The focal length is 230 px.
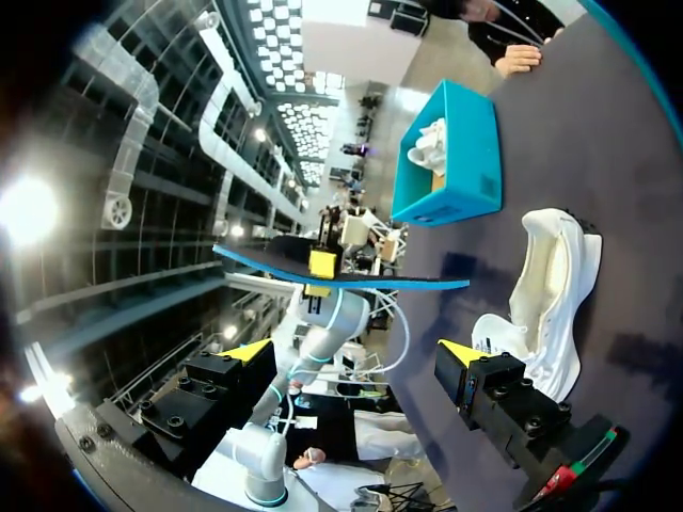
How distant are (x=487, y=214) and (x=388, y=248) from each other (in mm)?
1940

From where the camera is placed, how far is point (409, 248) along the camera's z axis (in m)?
0.922

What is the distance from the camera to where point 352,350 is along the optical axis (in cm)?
421.9

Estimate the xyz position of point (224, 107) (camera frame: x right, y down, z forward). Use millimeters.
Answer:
(-3385, -3980, 3987)

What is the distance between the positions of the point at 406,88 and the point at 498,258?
553.0 cm

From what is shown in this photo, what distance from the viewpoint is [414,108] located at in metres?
3.358

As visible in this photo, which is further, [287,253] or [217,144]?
[217,144]

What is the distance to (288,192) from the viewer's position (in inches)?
294.27

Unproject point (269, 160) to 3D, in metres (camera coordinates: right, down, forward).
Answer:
(-3.119, -3.642, 7.028)

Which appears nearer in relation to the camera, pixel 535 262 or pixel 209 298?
pixel 535 262

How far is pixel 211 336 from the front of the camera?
18.292 ft

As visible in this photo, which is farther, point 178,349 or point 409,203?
point 178,349

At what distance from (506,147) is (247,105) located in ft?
23.095

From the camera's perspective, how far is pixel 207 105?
3.153m

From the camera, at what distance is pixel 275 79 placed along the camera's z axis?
4.936 metres

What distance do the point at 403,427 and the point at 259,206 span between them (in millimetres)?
7802

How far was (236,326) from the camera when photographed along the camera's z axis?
6.488 metres
